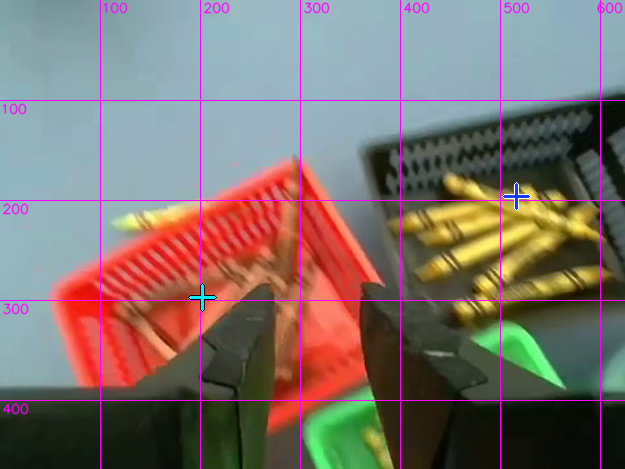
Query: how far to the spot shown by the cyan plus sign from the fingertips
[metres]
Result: 0.171
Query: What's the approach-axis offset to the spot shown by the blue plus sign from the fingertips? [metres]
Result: 0.159
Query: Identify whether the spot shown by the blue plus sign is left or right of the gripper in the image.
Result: right
